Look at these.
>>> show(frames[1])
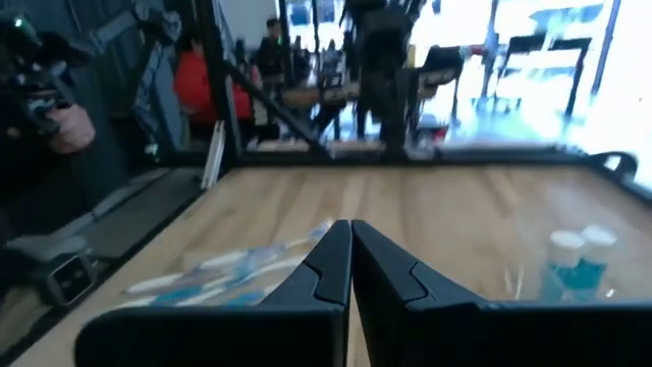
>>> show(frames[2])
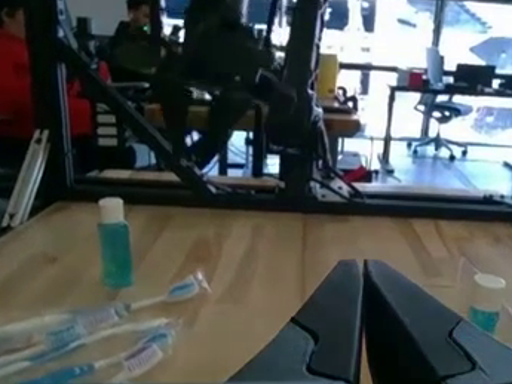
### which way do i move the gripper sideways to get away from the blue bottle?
Right

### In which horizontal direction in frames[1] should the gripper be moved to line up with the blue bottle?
Right

